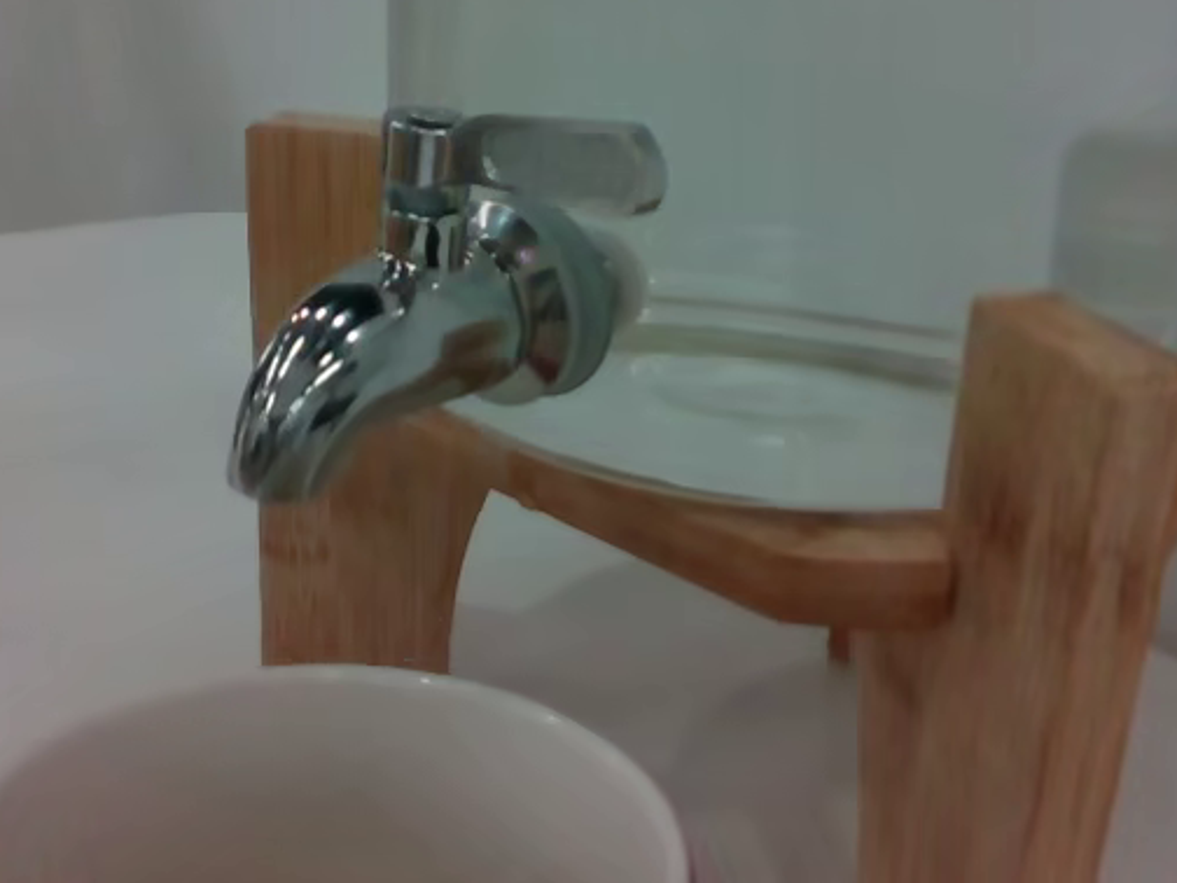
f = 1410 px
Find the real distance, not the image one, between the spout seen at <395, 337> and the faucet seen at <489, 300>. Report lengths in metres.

0.017

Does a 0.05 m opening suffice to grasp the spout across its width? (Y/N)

Y

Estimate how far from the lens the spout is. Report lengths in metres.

0.207

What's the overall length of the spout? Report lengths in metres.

0.047

